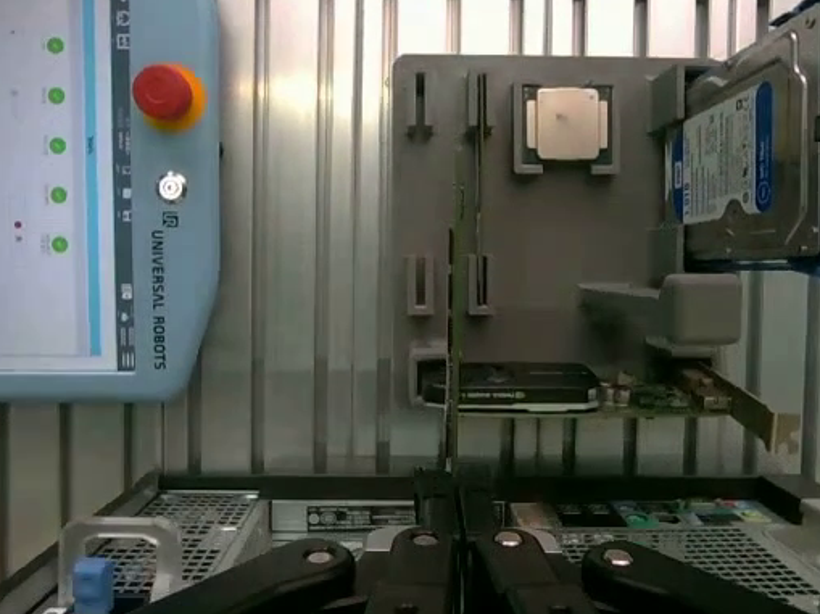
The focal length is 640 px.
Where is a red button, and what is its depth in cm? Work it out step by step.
Pixel: (163, 94)
Edges: (132, 92), (192, 92)
Apparent span = 192 − 132 = 60 px
Actual span ≈ 3.0 cm
Distance = focal length × actual span ÷ apparent span = 640 × 3.0 ÷ 60 = 32.0 cm
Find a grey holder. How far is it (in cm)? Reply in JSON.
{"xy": [157, 532], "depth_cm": 26.5}
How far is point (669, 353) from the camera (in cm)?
37.2
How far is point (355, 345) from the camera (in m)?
0.401
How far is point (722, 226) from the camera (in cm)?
32.3
